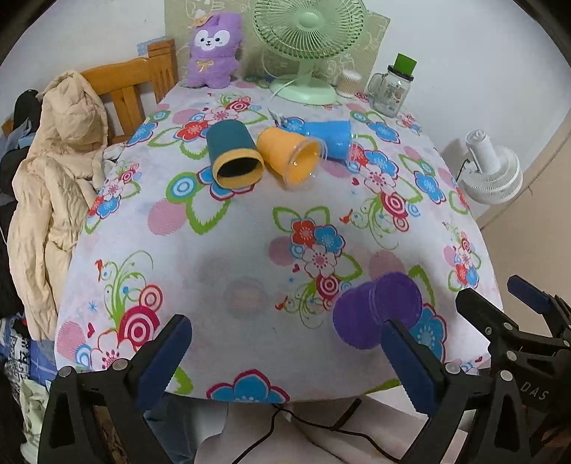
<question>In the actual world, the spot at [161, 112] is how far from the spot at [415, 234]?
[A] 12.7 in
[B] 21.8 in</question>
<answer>[B] 21.8 in</answer>
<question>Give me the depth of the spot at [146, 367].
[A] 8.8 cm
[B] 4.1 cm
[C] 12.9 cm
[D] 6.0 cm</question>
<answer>[D] 6.0 cm</answer>
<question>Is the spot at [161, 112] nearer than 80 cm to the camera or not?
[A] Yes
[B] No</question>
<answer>[A] Yes</answer>
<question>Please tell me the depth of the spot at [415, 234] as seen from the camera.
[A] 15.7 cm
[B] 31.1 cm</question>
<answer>[B] 31.1 cm</answer>
